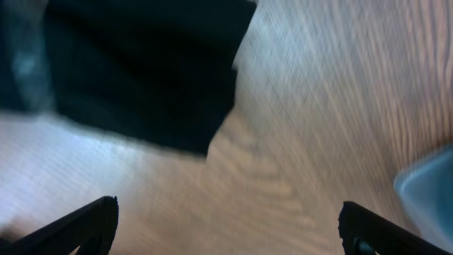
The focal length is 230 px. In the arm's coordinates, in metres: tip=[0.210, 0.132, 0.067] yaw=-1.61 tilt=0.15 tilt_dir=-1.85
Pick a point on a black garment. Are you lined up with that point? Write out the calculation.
Black garment: at (142, 52)
Going straight down, the gripper lands at: (212, 137)
Offset right in the image: about -0.035 m
Offset up in the image: about 0.053 m
Image right, in the arm's axes = (cos(yaw), sin(yaw)) = (cos(-1.61), sin(-1.61)) = (-0.039, -0.999)
Image up, in the arm's axes = (-sin(yaw), cos(yaw)) = (0.999, -0.039)
Move = offset right * image right + offset up * image up = -0.035 * (-0.039, -0.999) + 0.053 * (0.999, -0.039) = (0.054, 0.033) m
Target = tip + move = (0.210, 0.132) + (0.054, 0.033) = (0.264, 0.165) m
Length of the move = sqrt(0.054^2 + 0.033^2) = 0.063 m
Lined up (within 0.02 m)? 0.063 >= 0.02, so no
